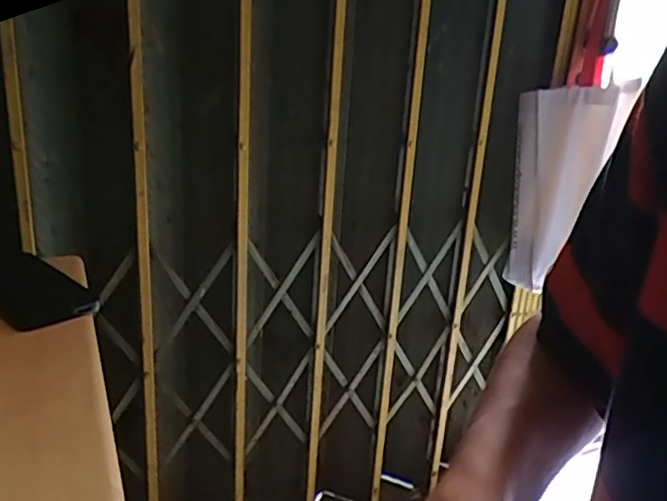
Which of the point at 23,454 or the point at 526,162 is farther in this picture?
the point at 526,162

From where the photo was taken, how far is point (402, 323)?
4.117ft

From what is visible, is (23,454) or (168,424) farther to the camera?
(168,424)

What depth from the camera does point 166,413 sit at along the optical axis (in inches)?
42.69

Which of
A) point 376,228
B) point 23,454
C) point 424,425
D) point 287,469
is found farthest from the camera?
point 424,425

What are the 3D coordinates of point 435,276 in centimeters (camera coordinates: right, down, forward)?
(20.5, 5.2, 125.0)

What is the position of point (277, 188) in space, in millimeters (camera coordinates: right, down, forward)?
(-104, -115, 1159)

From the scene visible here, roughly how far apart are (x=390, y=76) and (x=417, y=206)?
0.822 feet

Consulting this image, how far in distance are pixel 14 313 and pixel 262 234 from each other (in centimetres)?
54.5

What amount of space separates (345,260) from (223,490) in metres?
0.519

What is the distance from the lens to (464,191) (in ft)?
3.920

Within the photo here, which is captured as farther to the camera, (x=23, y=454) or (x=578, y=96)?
(x=578, y=96)

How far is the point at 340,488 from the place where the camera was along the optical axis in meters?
1.390

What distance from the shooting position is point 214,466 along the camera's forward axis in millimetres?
1192

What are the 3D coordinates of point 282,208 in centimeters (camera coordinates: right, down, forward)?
(-9.8, -8.0, 119.7)

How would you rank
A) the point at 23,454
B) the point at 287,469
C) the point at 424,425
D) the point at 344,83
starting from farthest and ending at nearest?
the point at 424,425 > the point at 287,469 > the point at 344,83 > the point at 23,454

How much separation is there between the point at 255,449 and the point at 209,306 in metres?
0.341

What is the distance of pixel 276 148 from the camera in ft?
3.606

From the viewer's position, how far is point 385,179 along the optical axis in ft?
3.735

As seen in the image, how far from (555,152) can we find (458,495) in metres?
1.003

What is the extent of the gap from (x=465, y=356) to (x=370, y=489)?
363 mm

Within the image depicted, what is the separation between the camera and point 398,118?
1.093 meters

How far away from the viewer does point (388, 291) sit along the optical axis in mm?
1217
